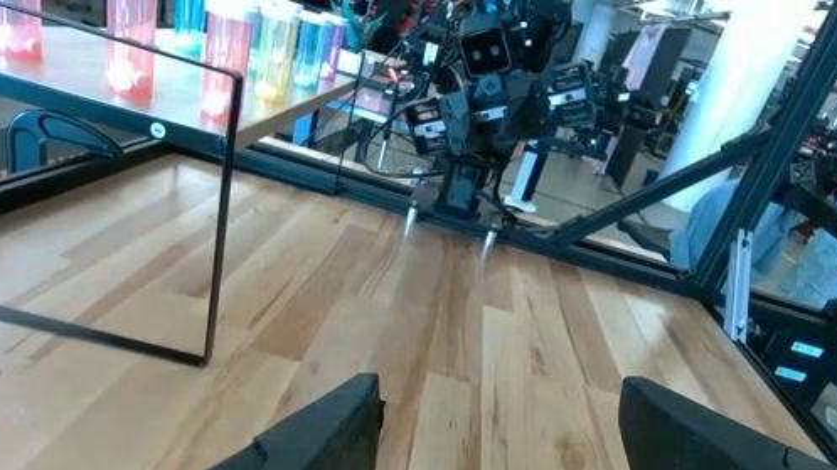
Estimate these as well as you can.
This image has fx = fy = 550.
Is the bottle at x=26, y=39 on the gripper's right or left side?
Left
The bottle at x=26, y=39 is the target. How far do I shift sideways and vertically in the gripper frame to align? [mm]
Left 260 mm; up 94 mm
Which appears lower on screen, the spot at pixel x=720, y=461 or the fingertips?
The spot at pixel x=720, y=461
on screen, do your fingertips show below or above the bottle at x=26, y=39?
Below
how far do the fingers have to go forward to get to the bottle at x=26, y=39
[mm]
245 mm
